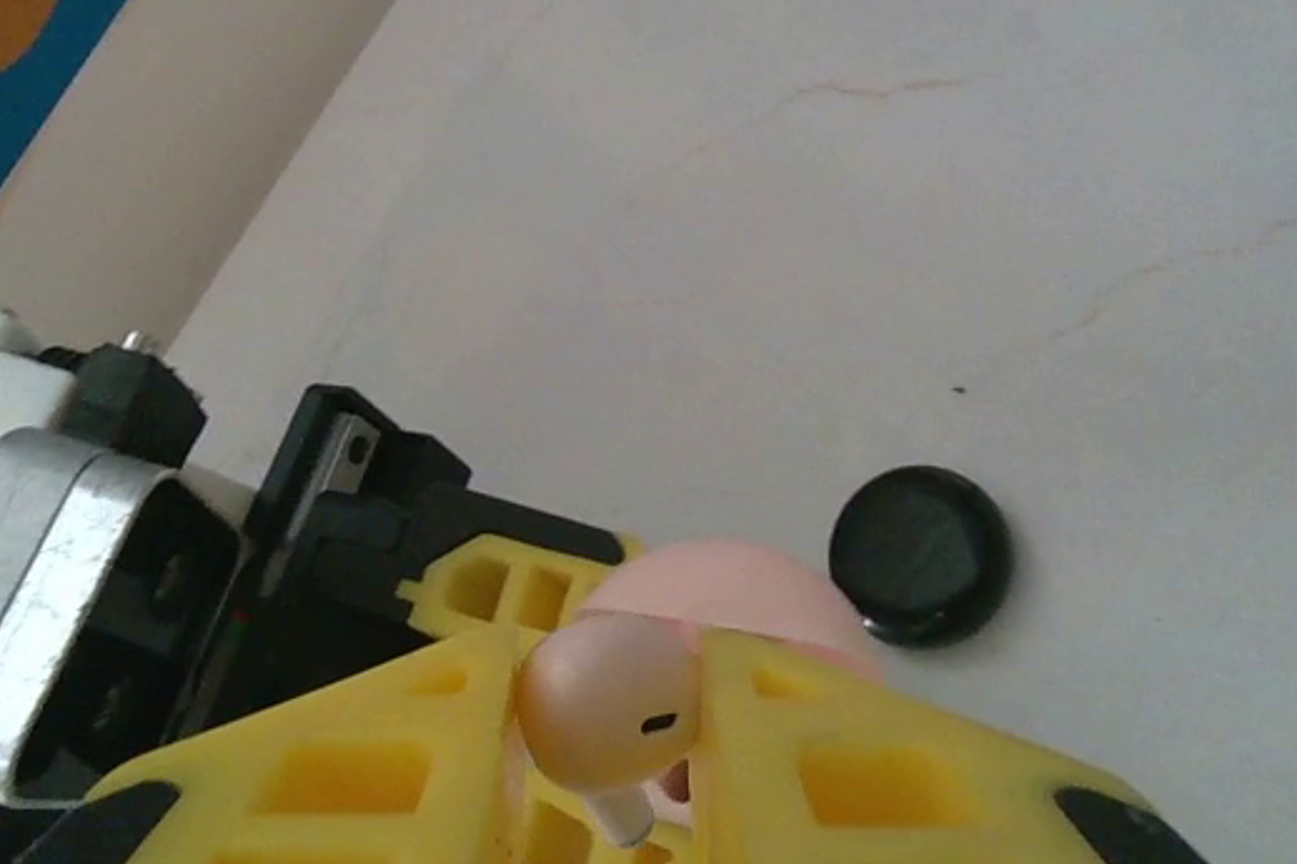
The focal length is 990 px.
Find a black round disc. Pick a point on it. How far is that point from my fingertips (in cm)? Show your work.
Where the fingertips would meet: at (612, 679), depth ≈ 9.4 cm
Black round disc: at (922, 552), depth ≈ 25.9 cm
Forward = object depth - fingertip depth = 25.9 - 9.4 = 16.5 cm
Right of the fingertips ≈ 8.4 cm
Down from the fingertips ≈ 2.5 cm
Total distance = √(forward² + right² + down²) = √(16.5² + 8.4² + 2.5²) = 18.7 cm
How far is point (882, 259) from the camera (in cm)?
33.1
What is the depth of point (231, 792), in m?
0.062
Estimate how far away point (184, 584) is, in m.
0.139
